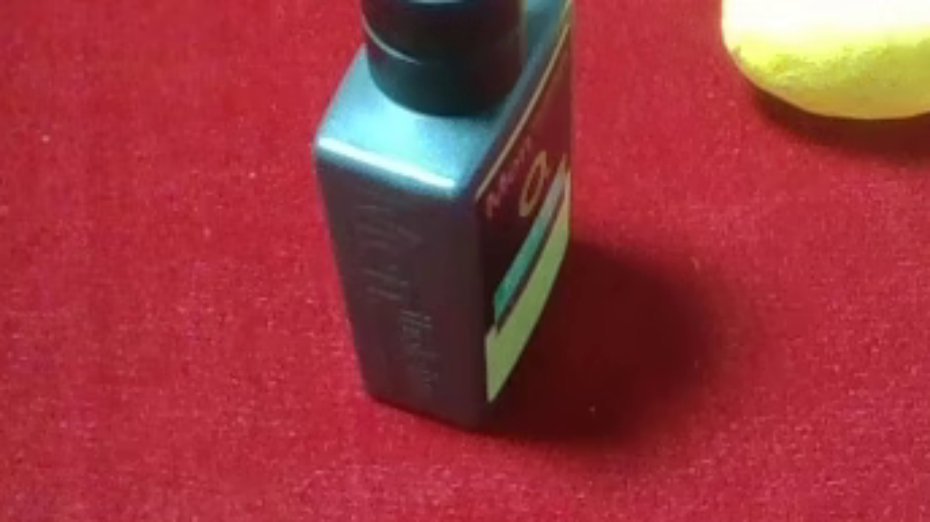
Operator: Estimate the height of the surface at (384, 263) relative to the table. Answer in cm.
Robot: About 6.7 cm
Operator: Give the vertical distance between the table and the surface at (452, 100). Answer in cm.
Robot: About 10.7 cm
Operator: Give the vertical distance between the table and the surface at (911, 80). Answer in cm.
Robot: About 3.1 cm
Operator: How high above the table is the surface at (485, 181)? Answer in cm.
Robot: About 9.5 cm
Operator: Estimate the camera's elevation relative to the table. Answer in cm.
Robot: About 35.6 cm
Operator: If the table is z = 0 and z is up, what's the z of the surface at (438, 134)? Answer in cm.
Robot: About 10.1 cm
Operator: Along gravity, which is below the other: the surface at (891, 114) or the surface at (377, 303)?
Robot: The surface at (891, 114)
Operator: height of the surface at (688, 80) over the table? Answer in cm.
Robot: About 0.0 cm
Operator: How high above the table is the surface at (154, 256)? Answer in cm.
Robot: About 0.0 cm
